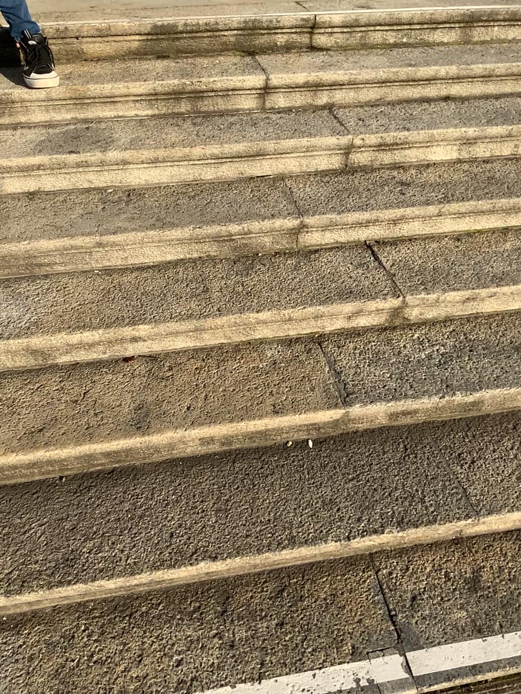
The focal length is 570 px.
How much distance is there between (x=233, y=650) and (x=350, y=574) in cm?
35

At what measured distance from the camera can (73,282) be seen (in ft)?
6.00

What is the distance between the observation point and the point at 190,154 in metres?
2.02

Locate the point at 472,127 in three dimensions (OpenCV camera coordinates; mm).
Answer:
(811, -810, 2191)

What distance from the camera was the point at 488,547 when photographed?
1.52 metres

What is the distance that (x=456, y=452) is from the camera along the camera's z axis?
5.33ft

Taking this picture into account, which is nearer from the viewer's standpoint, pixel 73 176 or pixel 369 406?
pixel 369 406

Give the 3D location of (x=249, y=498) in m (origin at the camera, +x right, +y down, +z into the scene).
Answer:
(-0.03, 0.42, 1.50)

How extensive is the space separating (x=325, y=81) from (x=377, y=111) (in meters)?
0.23

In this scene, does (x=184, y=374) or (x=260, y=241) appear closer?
(x=184, y=374)

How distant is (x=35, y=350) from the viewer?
1630 millimetres

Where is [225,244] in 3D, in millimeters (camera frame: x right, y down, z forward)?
(-112, -314, 1885)

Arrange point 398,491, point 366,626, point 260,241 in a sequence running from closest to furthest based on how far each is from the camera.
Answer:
point 366,626, point 398,491, point 260,241

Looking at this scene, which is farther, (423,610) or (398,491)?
(398,491)

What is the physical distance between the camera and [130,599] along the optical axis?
143 centimetres

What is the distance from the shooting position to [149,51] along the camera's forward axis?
2330 millimetres

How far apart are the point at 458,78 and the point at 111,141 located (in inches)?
55.0

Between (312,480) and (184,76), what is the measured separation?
62.9 inches

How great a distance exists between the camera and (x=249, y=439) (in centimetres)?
159

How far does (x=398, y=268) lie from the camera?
1.88m

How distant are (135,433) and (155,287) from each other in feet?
1.66

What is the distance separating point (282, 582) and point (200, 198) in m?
1.25

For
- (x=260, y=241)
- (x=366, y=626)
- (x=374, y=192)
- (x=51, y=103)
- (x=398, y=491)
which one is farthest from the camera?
(x=51, y=103)
